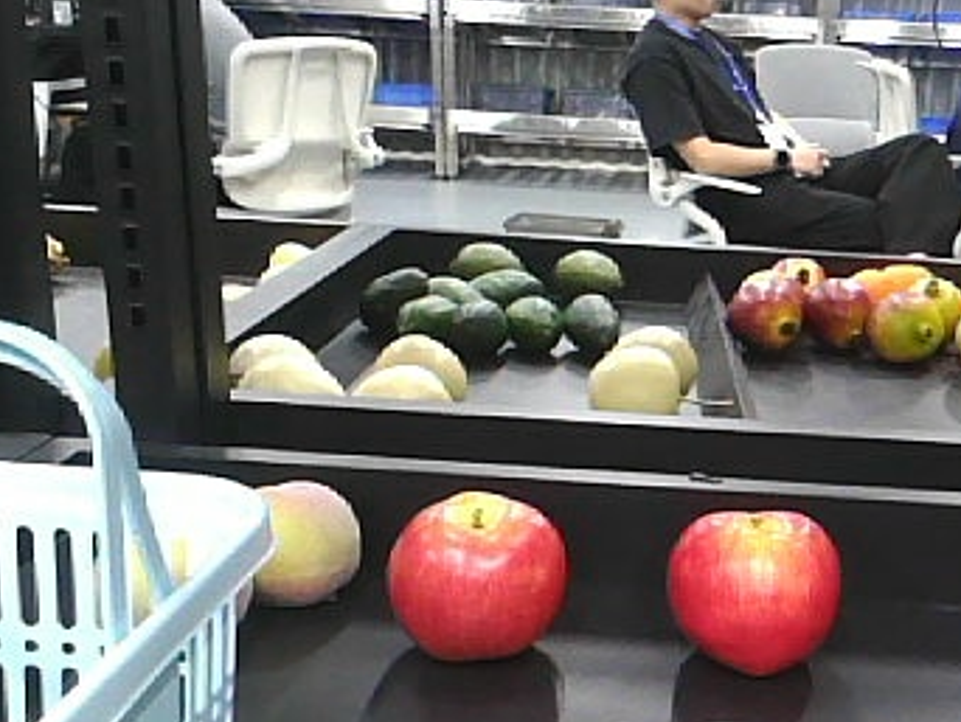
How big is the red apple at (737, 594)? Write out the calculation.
Real span ≈ 9.4 cm
Opposite edges: (670, 594), (838, 594)
Apparent span = 838 - 670 = 168 px
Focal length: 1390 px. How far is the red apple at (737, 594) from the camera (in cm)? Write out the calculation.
Depth = focal length · real span / apparent span = 1390 · 9.4 / 168 = 77.8 cm
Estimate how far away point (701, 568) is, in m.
0.77
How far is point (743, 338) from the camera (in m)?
1.44
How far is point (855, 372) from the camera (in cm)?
140.7
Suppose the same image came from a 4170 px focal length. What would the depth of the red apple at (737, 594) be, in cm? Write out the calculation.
Depth = focal length · real span / apparent span = 4170 · 9.4 / 168 = 233.3 cm
